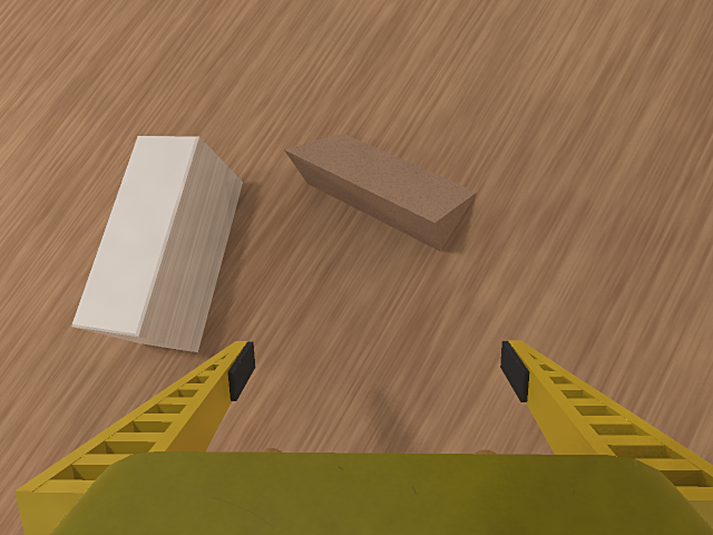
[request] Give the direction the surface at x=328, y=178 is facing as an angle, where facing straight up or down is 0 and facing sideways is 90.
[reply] About 90 degrees.
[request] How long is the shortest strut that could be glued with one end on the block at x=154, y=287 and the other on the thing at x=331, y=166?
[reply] About 1.8 inches.
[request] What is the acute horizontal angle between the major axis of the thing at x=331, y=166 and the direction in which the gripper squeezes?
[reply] About 33 degrees.
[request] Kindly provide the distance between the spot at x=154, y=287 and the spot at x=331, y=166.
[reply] About 4.3 inches.
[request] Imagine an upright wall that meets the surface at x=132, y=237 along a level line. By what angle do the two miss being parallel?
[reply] About 90 degrees.
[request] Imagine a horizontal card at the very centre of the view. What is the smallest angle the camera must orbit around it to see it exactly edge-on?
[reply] About 67 degrees.
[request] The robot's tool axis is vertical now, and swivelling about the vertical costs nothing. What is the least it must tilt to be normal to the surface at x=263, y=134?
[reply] About 0 degrees.
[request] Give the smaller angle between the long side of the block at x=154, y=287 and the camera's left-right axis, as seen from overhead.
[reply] About 80 degrees.
